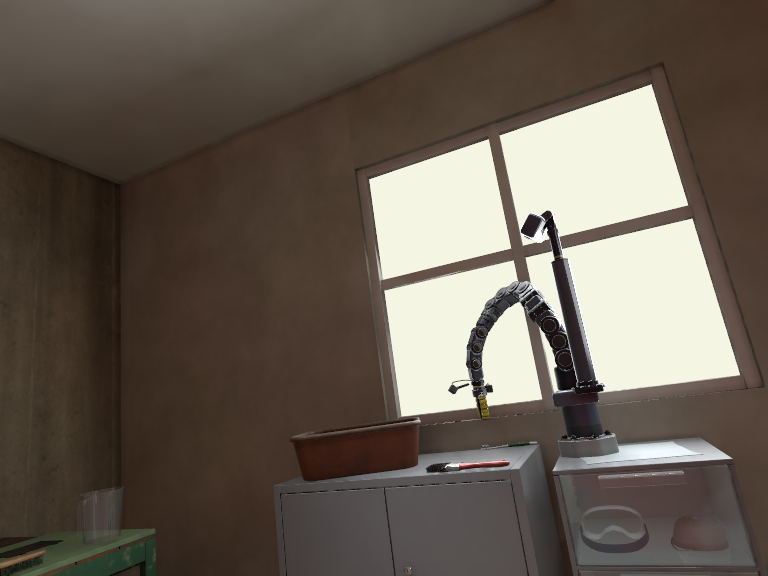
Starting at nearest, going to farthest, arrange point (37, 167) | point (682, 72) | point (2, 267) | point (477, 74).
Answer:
1. point (682, 72)
2. point (477, 74)
3. point (2, 267)
4. point (37, 167)

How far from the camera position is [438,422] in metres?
1.75

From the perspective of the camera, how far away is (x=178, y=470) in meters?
2.19

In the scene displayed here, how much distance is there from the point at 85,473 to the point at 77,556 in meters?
1.02

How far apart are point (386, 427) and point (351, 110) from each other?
141.0 cm

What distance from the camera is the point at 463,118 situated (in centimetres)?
188.6

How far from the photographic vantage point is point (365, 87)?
2.11 metres

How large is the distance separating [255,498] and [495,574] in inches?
46.77

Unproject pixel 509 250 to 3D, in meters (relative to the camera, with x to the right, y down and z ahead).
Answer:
(0.465, -0.139, 1.749)

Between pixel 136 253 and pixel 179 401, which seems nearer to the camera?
pixel 179 401

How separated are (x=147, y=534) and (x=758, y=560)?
165.4cm

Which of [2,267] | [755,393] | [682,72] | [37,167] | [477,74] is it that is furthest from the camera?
[37,167]

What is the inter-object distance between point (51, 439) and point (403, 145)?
2.00m

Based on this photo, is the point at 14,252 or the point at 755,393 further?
the point at 14,252

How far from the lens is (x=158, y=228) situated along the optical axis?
2.51m

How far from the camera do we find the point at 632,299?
1589 millimetres

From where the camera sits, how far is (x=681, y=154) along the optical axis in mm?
1563

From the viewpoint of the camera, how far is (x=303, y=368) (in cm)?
200.4

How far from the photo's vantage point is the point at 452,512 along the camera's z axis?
1.22m

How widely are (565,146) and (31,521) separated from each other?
2.61 meters

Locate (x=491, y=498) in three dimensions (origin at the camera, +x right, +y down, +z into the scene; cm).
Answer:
(27.1, 53.0, 118.8)

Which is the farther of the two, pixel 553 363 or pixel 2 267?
pixel 2 267

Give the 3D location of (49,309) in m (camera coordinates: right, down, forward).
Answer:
(-1.556, 0.100, 2.196)
